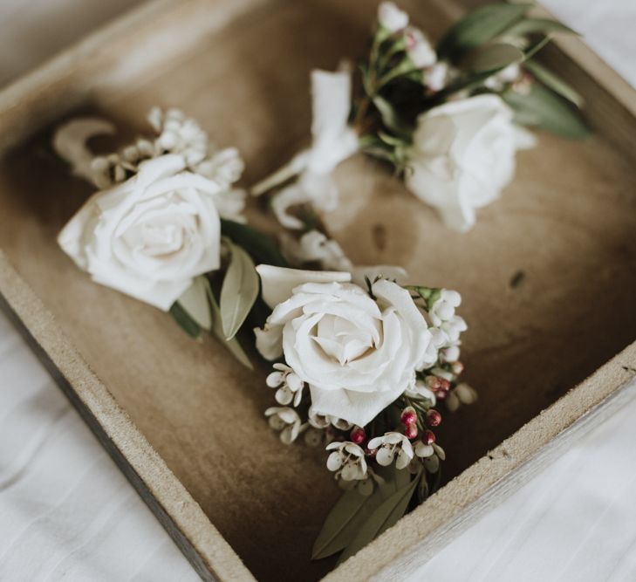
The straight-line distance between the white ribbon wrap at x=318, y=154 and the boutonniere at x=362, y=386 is 0.108 m.
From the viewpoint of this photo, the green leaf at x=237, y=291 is 0.334 m away.
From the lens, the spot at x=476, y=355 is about 0.357 m away.
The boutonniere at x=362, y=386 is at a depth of 0.300 m.
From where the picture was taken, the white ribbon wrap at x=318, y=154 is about 0.375 m away.
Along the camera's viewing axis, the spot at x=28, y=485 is 0.349 m out.
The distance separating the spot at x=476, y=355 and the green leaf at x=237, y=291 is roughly 0.085 m.
